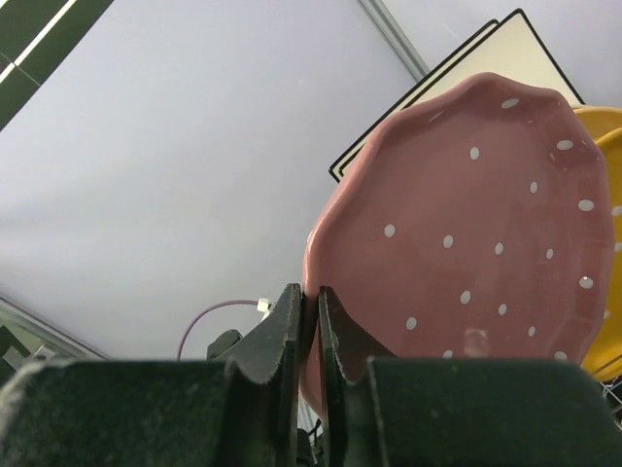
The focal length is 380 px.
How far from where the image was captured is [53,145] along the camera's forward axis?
78.0cm

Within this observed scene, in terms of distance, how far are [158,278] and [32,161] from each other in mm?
359

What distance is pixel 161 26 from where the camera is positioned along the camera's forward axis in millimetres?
744

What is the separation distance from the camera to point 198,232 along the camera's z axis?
89.9 centimetres

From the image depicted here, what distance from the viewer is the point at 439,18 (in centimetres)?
67.7

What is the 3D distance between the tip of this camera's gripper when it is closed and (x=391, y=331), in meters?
0.045

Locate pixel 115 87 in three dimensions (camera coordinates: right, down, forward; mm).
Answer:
(-406, -306, 765)

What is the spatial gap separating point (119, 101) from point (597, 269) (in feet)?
2.794

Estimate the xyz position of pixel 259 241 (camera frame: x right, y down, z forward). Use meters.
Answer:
(-0.137, 0.010, 0.935)

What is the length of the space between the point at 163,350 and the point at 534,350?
3.171ft

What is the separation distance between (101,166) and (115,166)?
0.090 ft

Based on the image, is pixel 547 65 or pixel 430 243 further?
pixel 547 65

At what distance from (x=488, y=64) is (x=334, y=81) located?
53.7 cm

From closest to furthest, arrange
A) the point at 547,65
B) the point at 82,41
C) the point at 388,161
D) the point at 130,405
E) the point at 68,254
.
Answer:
the point at 130,405
the point at 388,161
the point at 547,65
the point at 82,41
the point at 68,254

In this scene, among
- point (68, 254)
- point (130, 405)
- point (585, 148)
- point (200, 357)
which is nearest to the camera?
point (130, 405)

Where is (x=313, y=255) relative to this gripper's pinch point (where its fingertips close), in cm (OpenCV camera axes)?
(0.1, -1.3, -1.4)

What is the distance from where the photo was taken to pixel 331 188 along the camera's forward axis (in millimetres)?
924

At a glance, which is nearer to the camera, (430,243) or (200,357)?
(430,243)

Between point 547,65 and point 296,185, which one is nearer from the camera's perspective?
point 547,65

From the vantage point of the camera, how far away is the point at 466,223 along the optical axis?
0.577ft

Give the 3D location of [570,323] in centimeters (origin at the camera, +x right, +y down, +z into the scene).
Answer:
(13.9, 4.7, 20.5)

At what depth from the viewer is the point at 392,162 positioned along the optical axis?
0.504ft

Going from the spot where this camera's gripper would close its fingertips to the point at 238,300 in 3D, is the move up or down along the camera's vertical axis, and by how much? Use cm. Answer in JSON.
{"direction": "down", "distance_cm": 14.1}

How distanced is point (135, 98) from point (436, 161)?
2.584 feet

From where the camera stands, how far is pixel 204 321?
3.205 feet

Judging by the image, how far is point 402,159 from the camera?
156mm

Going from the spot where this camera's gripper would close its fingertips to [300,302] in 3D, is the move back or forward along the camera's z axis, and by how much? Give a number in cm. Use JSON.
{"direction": "back", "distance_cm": 3.2}
